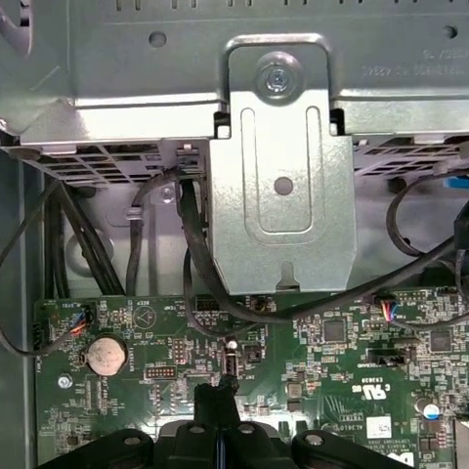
Question: Give the 3D distance separating the metal drive bracket located at column 282, row 204 and the green motherboard located at column 341, row 371. Use centimetres. Tell me briefly.
Answer: Close to 12.7 cm.

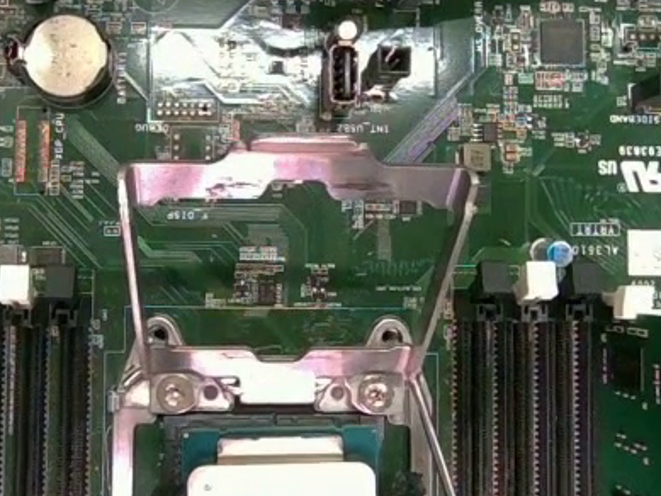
Question: Give the 3D distance separating the chip located at column 561, row 34 and the green motherboard located at column 536, row 87. Use centimetres. Tell me briefly.
Answer: Close to 1.5 cm.

